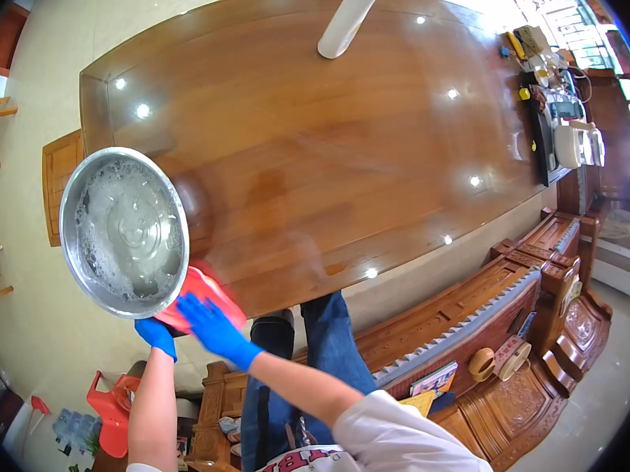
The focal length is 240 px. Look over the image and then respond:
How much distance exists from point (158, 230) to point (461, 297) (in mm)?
1225

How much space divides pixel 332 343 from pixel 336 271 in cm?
23.5

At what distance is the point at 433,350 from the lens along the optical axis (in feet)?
2.508

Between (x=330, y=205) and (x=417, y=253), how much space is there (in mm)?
233

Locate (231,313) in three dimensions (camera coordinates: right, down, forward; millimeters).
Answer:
(-162, 153, 440)

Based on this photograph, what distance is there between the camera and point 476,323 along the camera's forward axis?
2.588 feet

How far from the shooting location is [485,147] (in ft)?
7.132

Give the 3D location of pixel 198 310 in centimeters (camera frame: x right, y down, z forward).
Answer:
(-22.8, 14.9, 42.2)

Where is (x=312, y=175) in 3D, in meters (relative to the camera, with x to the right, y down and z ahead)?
(-0.004, -0.110, 0.435)

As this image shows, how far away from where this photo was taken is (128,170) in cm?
30.0

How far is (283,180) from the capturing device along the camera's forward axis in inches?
16.72

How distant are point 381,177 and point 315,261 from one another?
0.218m

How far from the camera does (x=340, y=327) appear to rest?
659 mm

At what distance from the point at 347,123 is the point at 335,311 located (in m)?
0.535

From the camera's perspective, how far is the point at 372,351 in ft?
3.017

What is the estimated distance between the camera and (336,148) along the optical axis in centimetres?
43.5

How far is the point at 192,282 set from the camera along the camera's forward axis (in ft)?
1.351
